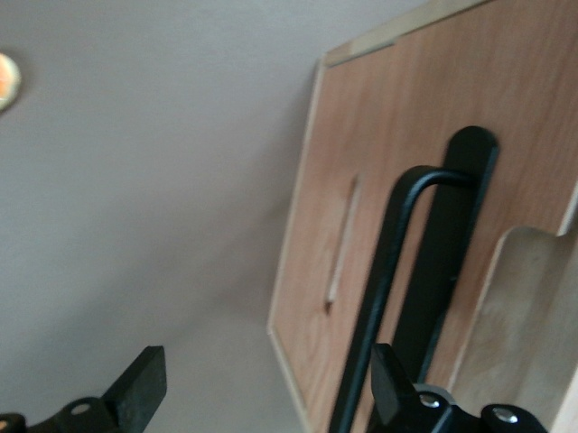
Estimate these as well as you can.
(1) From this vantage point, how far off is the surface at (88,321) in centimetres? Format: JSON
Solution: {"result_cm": 37.6}
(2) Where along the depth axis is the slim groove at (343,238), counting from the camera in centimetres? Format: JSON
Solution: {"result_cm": 26.0}
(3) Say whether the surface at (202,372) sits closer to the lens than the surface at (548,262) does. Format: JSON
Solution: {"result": false}
